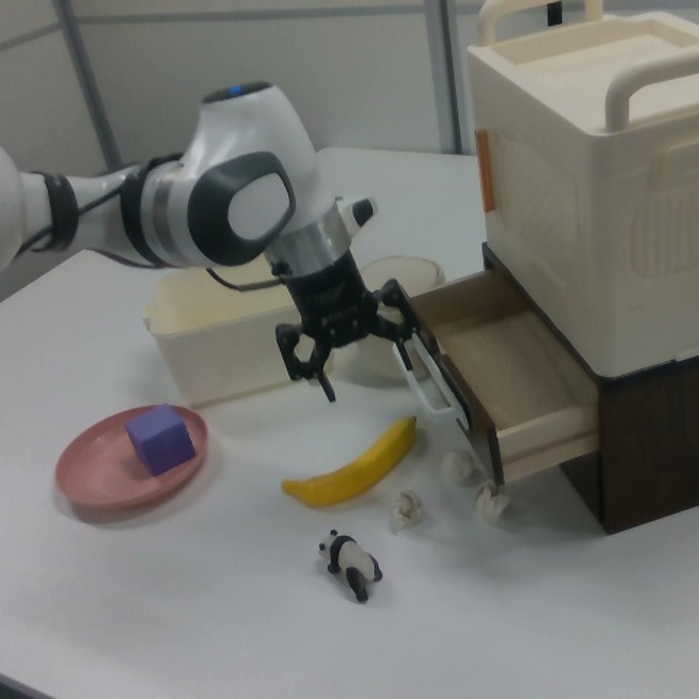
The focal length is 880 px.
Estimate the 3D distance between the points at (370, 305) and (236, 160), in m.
0.23
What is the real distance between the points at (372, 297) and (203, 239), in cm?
22.9
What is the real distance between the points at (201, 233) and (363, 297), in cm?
22.4
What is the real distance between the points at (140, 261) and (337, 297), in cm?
18.9
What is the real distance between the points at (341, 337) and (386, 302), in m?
0.06
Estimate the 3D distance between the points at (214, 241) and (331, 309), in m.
0.17
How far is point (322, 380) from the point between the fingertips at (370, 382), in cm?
5.7
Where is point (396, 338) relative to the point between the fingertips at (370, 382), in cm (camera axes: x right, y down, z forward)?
3.0, -4.8, -3.5
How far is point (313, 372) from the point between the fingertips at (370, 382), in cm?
7.0
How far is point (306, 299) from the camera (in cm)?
88.0
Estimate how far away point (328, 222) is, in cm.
84.4
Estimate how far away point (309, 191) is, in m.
0.83
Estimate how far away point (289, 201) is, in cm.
78.5
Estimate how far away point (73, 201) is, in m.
0.75
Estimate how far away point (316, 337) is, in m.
0.93
